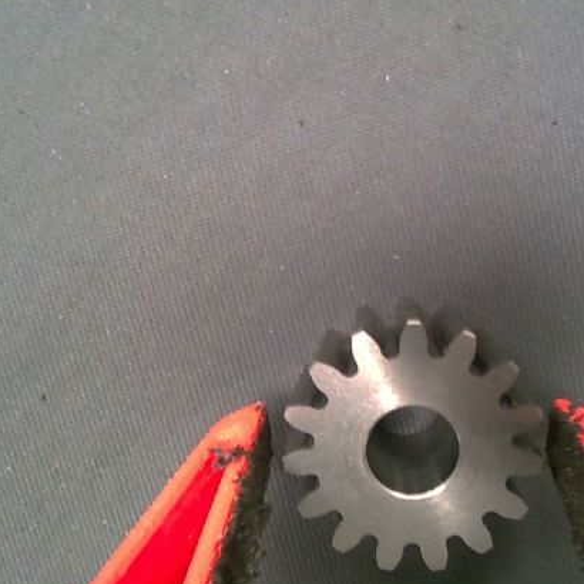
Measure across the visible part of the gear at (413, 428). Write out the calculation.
Real size ≈ 3.7 cm
Endpoints: (413, 318), (413, 543)
Apparent size = 543 − 318 = 225 px
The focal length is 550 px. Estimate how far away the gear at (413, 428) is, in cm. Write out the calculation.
Distance = focal length × real size / apparent size = 550 × 3.7 / 225 = 9.0 cm
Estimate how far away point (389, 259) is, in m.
0.107
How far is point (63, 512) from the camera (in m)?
0.115
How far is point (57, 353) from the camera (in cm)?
11.1
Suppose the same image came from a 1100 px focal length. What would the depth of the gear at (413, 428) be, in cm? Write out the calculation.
Distance = focal length × real size / apparent size = 1100 × 3.7 / 225 = 18.1 cm
